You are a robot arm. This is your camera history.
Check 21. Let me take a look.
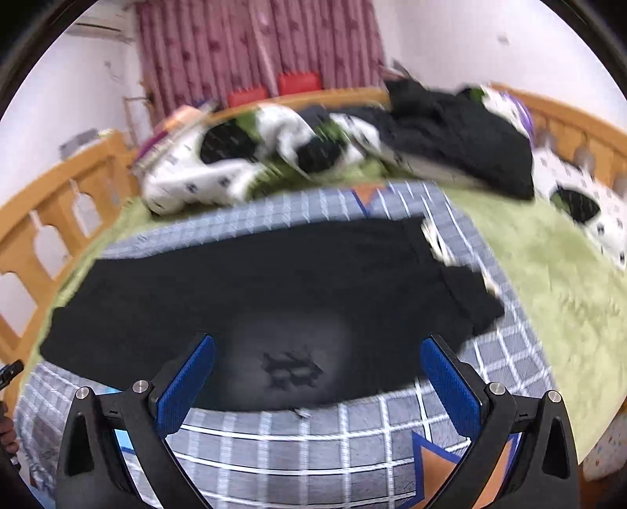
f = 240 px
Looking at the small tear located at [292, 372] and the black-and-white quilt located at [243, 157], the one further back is the black-and-white quilt.
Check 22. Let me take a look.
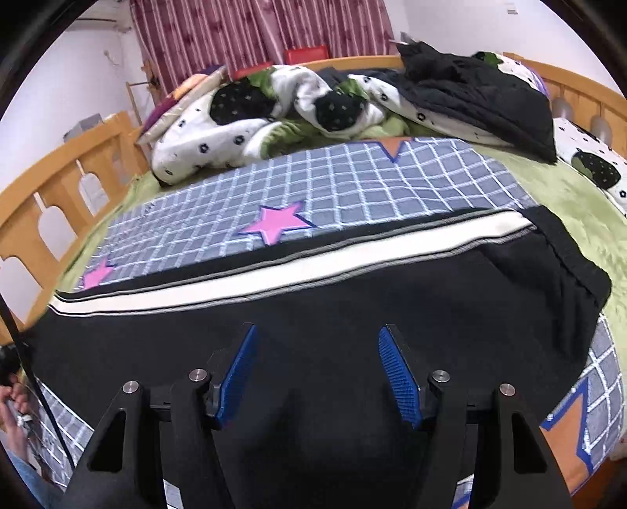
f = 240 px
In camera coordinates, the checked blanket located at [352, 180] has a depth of 15.7 inches.
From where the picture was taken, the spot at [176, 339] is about 8.6 inches away.
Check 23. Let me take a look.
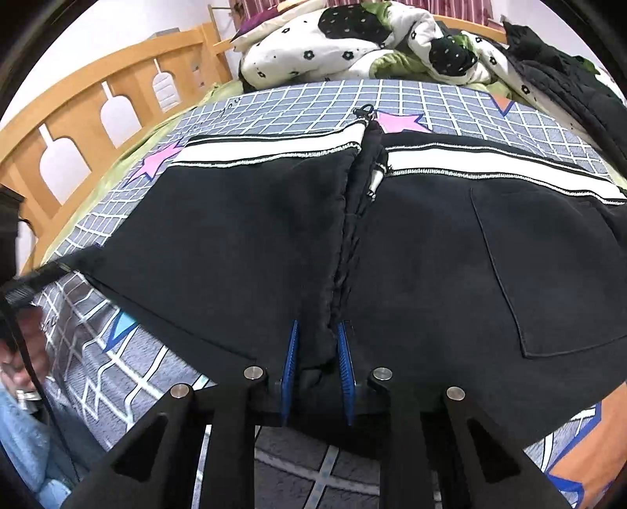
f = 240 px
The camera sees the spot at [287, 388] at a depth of 2.9 inches.
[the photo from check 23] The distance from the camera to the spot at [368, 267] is 5.9 inches.
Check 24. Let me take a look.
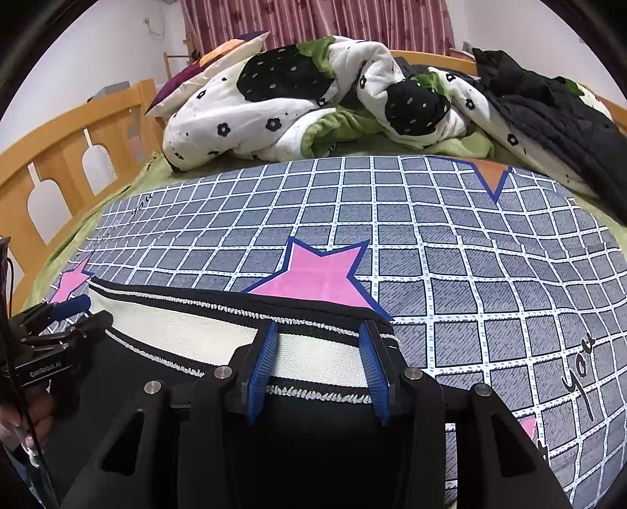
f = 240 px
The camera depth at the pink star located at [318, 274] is 8.1 inches.
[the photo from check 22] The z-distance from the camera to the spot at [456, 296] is 7.5 inches.
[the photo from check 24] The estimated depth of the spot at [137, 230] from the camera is 13.4 inches.
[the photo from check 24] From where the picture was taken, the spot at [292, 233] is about 10.0 inches away.
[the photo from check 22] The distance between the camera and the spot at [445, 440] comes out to 1.8 inches.
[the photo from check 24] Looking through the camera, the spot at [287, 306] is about 5.1 inches away.
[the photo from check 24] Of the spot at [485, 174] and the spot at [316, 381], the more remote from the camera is the spot at [485, 174].
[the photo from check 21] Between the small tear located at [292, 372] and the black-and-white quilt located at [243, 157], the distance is 21.6 inches.
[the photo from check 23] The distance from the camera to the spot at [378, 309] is 5.2 inches.
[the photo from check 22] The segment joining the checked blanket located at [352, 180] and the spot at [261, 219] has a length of 6.7 inches.
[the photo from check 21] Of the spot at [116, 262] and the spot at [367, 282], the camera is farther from the spot at [116, 262].
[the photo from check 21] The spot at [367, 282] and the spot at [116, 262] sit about 24.7 inches from each other.
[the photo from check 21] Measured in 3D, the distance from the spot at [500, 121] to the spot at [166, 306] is 37.1 inches.
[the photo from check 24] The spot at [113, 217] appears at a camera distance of 16.0 inches.
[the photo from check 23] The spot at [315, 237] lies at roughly 6.2 inches from the camera.
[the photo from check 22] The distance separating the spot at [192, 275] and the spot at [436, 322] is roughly 11.1 inches.
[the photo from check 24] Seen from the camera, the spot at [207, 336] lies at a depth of 4.8 inches.
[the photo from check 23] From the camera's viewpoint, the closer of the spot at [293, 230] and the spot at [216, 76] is the spot at [293, 230].
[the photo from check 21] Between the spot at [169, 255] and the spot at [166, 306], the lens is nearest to the spot at [166, 306].
